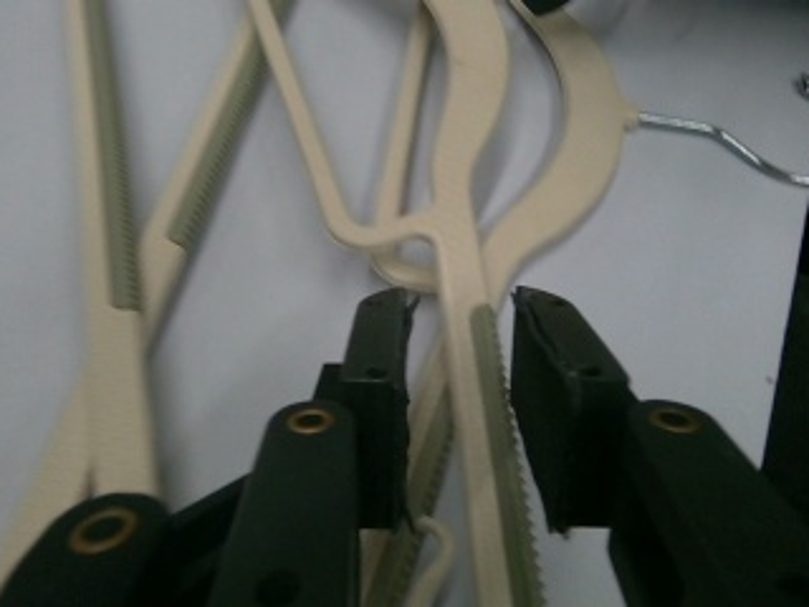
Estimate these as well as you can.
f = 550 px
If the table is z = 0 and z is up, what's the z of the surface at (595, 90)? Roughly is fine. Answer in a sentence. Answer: Measured up from the table, the surface at (595, 90) is at 0.00 m.
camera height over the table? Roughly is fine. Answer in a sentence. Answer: The lens's height over the table is 0.12 m.
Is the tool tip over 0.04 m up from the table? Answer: no
